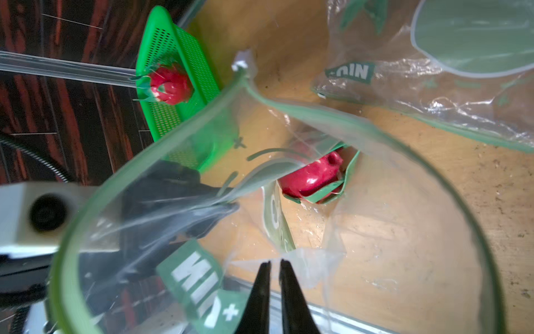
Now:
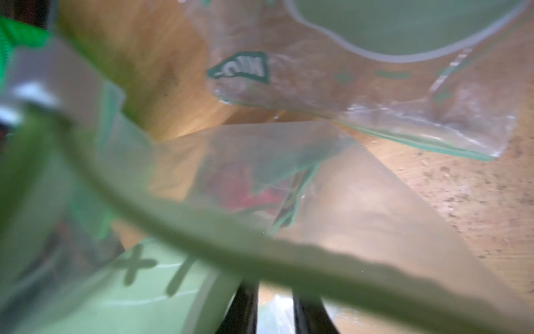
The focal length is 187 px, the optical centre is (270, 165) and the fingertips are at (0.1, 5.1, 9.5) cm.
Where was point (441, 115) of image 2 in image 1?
[498, 115]
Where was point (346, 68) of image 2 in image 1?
[434, 78]
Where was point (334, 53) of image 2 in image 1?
[428, 68]
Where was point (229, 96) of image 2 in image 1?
[327, 91]
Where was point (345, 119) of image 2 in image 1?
[423, 113]
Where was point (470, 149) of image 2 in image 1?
[517, 141]
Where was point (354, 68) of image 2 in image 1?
[440, 78]
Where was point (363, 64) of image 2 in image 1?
[447, 77]
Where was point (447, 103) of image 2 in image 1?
[505, 106]
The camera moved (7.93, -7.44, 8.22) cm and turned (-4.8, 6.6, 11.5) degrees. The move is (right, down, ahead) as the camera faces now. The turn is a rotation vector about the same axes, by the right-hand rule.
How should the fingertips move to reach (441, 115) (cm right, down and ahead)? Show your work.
Same point in image 1: (498, 115)
Lens distortion: small
Corrected for the turn = (498, 115) rotated by (4.8, -6.6, -11.5) degrees = (443, 66)
Disparity in y = 66 - 115 = -49 px
Pixels from centre = 66 - 165 = -99 px
Depth = (focal length * move down - pixels from centre * move ahead) / disparity = (187 * (-7.44) - (-99) * 8.22) / (-49) = (-1391.28 - (-813.78)) / (-49) = -577.5 / (-49) = 11.8 cm
Right of the camera ≈ 10.8 cm
Down from the camera ≈ -2.9 cm
Offset = (right, down, depth) - fingertips = (10.8, -2.9, 11.8) - (0.1, 5.1, 9.5) = (10.7, -8.0, 2.3) cm
Would closing now pinch that exact spot? no
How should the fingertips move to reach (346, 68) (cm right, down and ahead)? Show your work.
Same point in image 1: (434, 78)
Lens distortion: small
Corrected for the turn = (434, 78) rotated by (4.8, -6.6, -11.5) degrees = (385, 38)
Disparity in x = 385 - 346 = 39 px
Pixels from centre = 385 - 270 = 115 px
Depth = (focal length * move right - pixels from centre * move ahead) / disparity = (187 * 7.93 - 115 * 8.22) / 39 = (1482.91 - 945.3) / 39 = 537.61 / 39 = 13.8 cm
Right of the camera ≈ 5.6 cm
Down from the camera ≈ -6.6 cm
Offset = (right, down, depth) - fingertips = (5.6, -6.6, 13.8) - (0.1, 5.1, 9.5) = (5.5, -11.7, 4.3) cm
Would closing now pinch that exact spot? no
